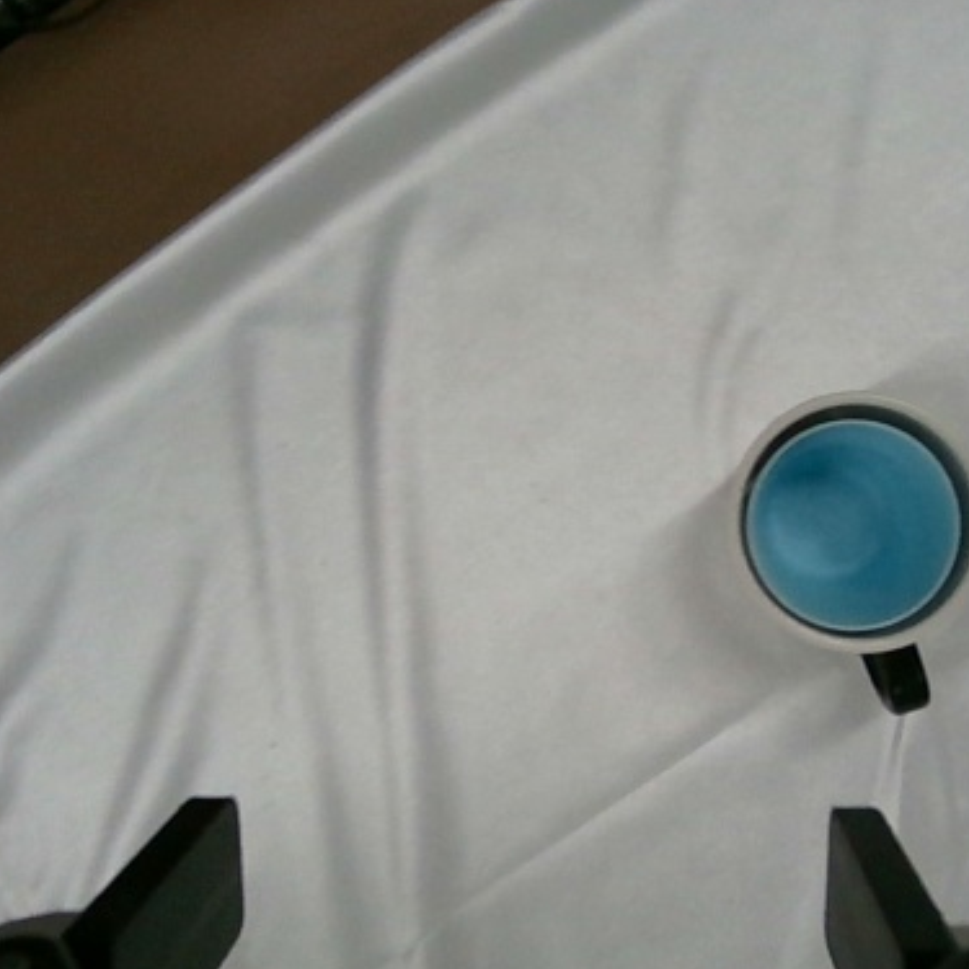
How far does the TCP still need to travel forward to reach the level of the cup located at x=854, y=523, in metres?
0.213 metres.
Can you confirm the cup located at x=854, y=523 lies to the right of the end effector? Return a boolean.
True
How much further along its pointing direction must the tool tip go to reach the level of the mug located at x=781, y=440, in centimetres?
21.1 centimetres.
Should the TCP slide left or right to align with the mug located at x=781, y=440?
Right.
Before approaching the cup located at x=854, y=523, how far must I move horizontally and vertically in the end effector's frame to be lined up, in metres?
Right by 0.105 metres; up by 0.025 metres.
